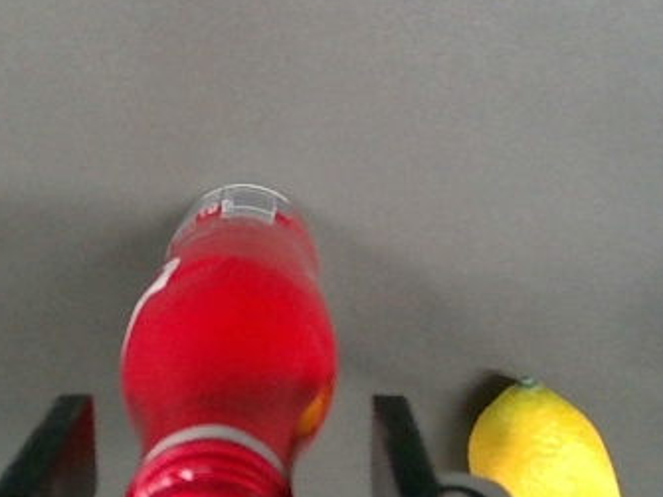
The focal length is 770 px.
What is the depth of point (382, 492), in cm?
12.9
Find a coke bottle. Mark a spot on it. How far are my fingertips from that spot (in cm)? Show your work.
Where the fingertips would meet: at (222, 429), depth ≈ 15.5 cm
Coke bottle: at (228, 367), depth ≈ 14.9 cm
Ahead = object depth − fingertip depth = 14.9 − 15.5 = -0.6 cm
Right of the fingertips ≈ 0.1 cm
Down from the fingertips ≈ -1.4 cm
Straight-line distance = √(ahead² + right² + down²) = √((-0.6)² + 0.1² + (-1.4)²) = 1.5 cm
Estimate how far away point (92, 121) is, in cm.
27.9
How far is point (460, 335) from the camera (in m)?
0.294
